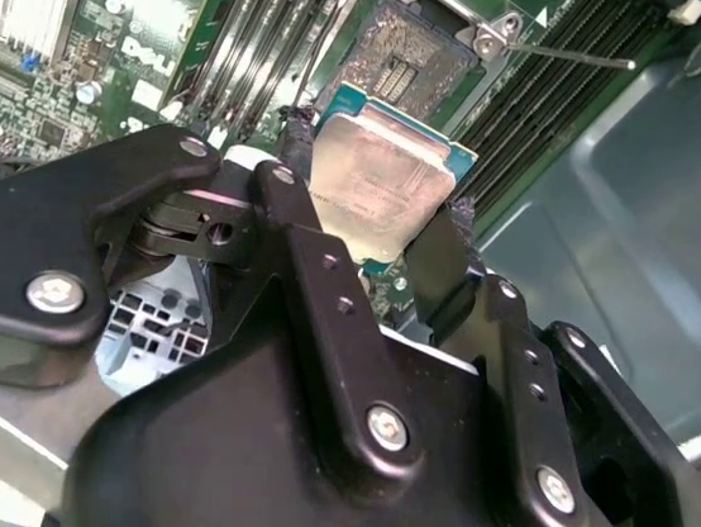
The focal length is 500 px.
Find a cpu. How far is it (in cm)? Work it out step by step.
Pixel: (384, 172)
Edge pixels: (313, 146), (432, 216)
Size in the image = √((432 - 313)² + (216 - 146)²) = 138 px
Actual size ≈ 4.2 cm
Distance from the camera = focal length · actual size / size in the image = 500 · 4.2 / 138 = 15.2 cm
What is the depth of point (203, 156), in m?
0.103
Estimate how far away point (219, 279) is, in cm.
10.8
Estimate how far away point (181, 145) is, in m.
0.103
